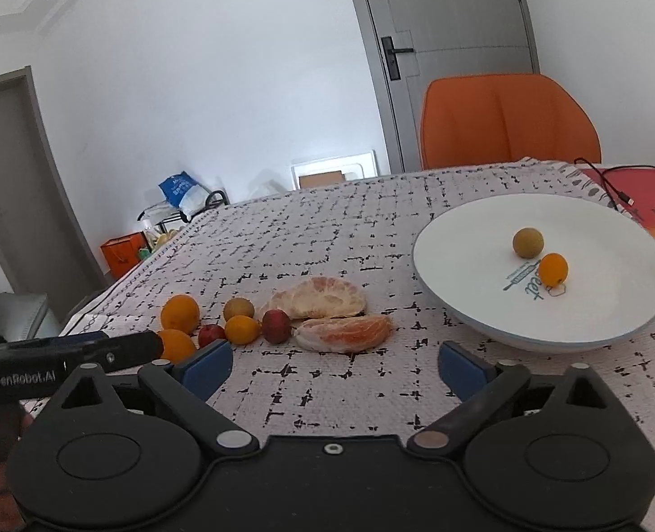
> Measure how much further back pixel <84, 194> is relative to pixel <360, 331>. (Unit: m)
~1.980 m
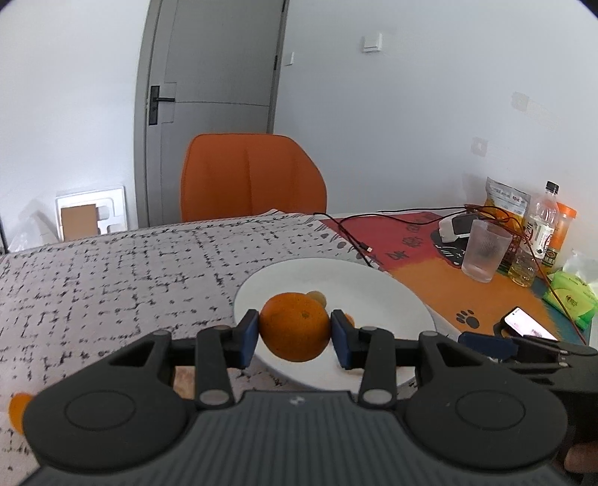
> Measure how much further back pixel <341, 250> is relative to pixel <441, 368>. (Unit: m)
~0.397 m
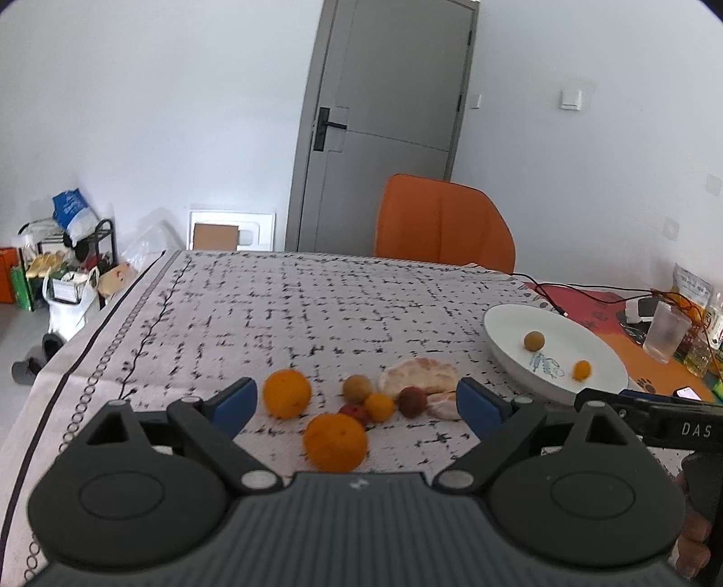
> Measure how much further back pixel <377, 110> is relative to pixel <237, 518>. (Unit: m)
~1.517 m
